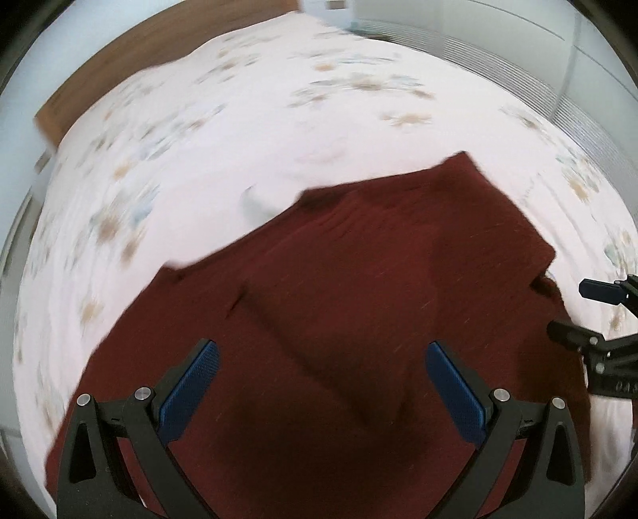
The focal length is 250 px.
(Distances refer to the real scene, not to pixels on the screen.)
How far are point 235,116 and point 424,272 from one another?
45.3 centimetres

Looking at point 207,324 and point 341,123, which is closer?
point 207,324

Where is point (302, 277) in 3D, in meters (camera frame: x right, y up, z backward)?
(-0.017, -0.007, -0.214)

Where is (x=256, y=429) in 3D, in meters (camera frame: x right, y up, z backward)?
(-0.053, -0.128, -0.162)

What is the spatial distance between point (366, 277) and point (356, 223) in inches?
2.22

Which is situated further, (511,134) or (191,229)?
(511,134)

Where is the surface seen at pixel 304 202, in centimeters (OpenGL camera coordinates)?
(-1.9, 7.2, -25.5)

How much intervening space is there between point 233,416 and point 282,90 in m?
0.591

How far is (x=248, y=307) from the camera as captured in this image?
21.2 cm

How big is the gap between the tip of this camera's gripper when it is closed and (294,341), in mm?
67

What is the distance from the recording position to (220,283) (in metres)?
0.224

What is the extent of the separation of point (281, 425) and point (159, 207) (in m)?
0.332

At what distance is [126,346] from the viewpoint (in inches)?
7.77

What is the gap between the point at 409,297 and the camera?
0.197 m

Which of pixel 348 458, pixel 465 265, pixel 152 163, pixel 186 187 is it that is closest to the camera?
pixel 348 458

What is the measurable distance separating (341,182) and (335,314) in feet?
0.530

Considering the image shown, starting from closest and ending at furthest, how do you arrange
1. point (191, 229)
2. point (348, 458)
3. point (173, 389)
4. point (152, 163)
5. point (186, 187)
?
point (173, 389)
point (348, 458)
point (191, 229)
point (186, 187)
point (152, 163)

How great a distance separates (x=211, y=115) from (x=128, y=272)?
0.389 metres

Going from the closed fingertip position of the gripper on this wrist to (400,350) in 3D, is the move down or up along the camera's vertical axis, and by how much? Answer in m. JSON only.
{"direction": "down", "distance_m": 0.028}

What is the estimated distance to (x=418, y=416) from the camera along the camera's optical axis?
0.154 meters

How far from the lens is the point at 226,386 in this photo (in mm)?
181

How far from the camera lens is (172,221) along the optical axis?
28.2cm

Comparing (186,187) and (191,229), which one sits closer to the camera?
(191,229)

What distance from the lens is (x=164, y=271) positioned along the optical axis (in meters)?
0.229

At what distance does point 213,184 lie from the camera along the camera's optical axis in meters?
0.305

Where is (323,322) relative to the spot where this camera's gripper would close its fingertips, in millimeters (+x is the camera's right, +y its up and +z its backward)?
(1, -7, -62)

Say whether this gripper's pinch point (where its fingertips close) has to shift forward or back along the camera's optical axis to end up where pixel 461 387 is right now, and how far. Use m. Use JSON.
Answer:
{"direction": "back", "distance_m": 0.057}
